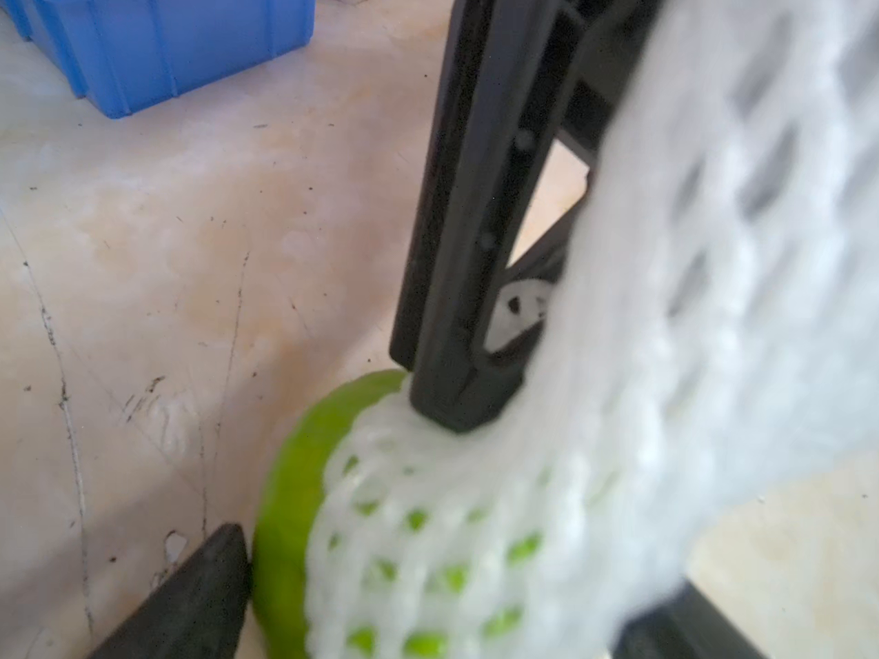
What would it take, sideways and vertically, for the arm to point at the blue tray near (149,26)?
Jog 11.2 centimetres to the left and 9.0 centimetres up.
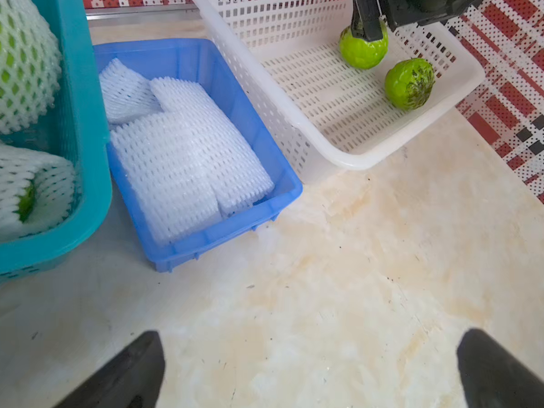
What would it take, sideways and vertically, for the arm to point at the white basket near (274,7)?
Jog 4.9 centimetres to the left and 8.8 centimetres up.
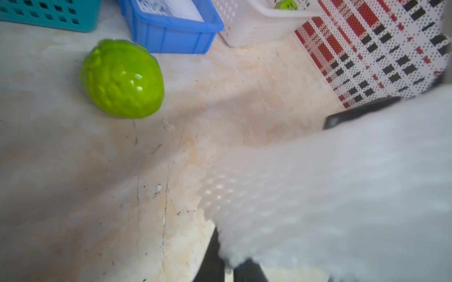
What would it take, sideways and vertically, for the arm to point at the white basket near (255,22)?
Jog 4.7 centimetres to the right and 13.3 centimetres up.
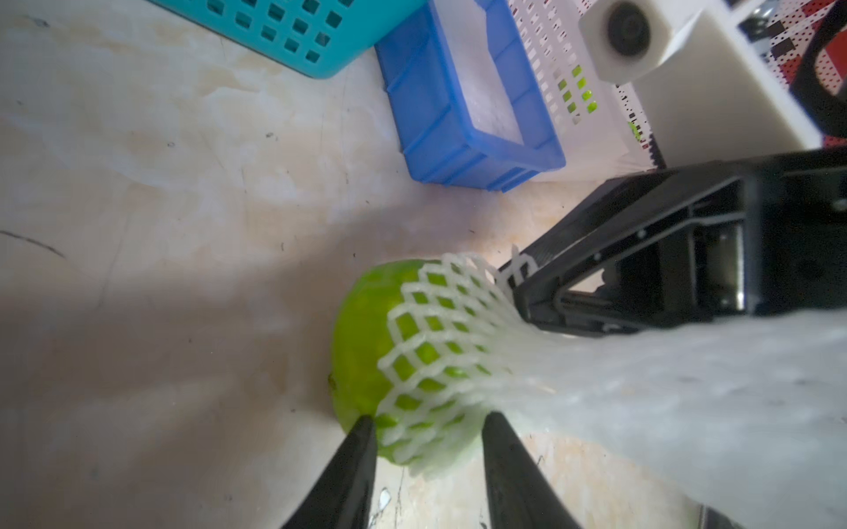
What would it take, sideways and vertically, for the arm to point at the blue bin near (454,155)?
Jog 1.6 centimetres to the right and 6.0 centimetres up.
